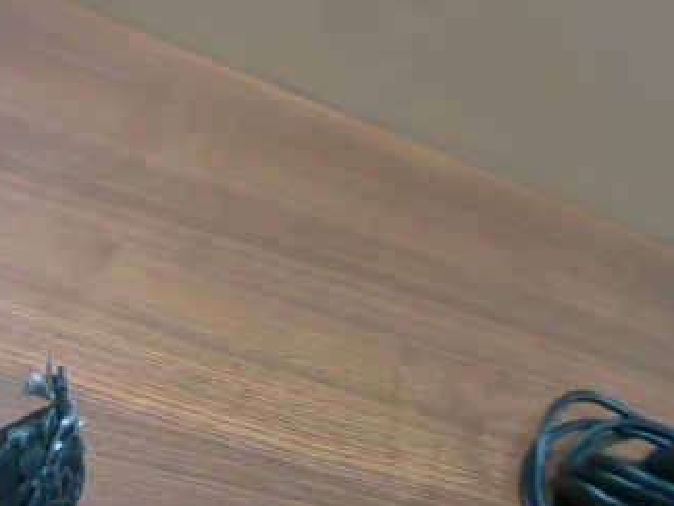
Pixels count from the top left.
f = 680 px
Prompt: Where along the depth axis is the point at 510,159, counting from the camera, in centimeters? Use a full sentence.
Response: Seen from the camera, the point at 510,159 lies at a depth of 62.9 centimeters.

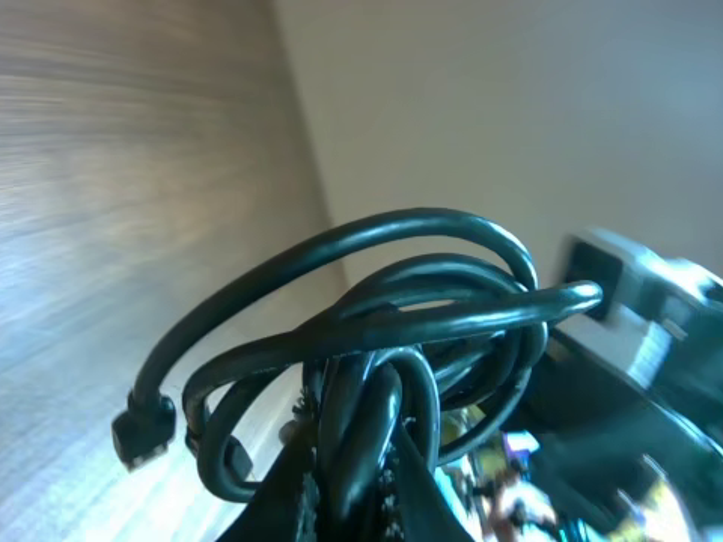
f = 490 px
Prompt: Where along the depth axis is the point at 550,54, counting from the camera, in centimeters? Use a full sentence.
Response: Seen from the camera, the point at 550,54 lies at a depth of 75.4 centimeters.

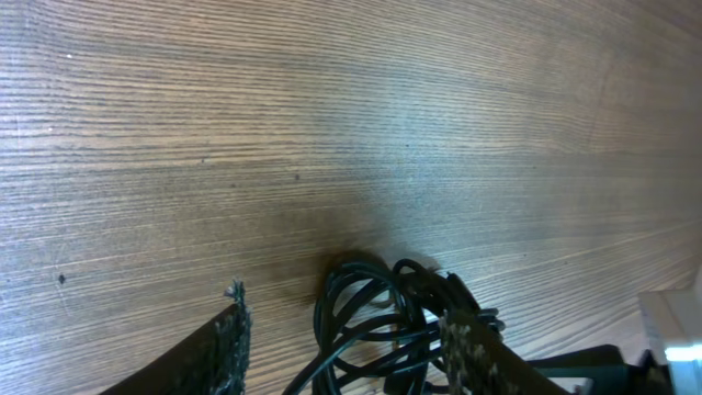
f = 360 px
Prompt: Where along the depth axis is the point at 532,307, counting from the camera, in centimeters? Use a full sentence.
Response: Seen from the camera, the point at 532,307 lies at a depth of 39.9 centimeters.

